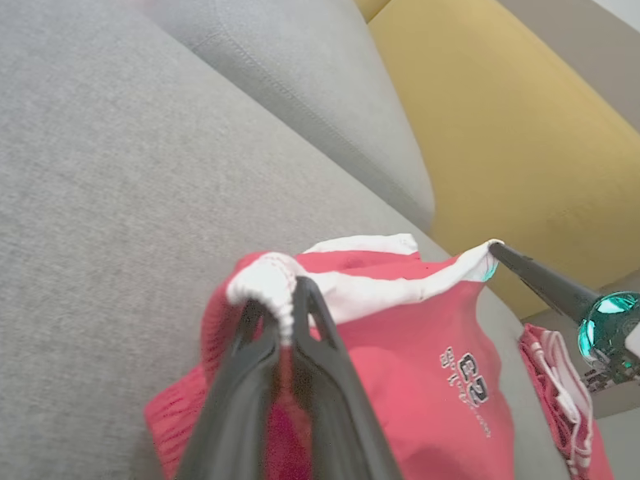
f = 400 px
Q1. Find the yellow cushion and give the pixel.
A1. (522,139)

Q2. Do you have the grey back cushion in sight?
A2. yes

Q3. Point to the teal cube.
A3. not found

